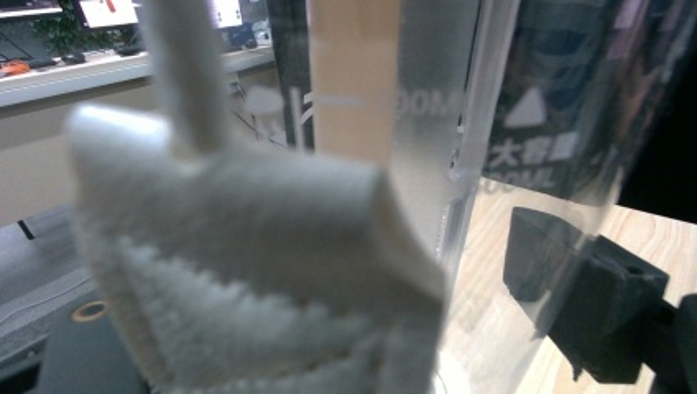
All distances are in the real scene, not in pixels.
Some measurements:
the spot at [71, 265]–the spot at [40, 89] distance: 0.780 m.
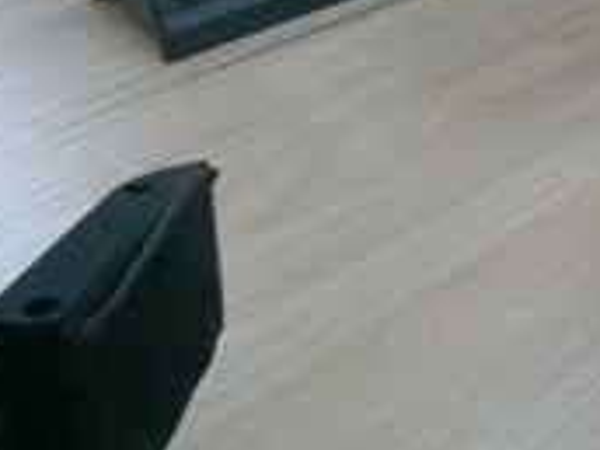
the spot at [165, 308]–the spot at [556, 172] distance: 0.171 m.
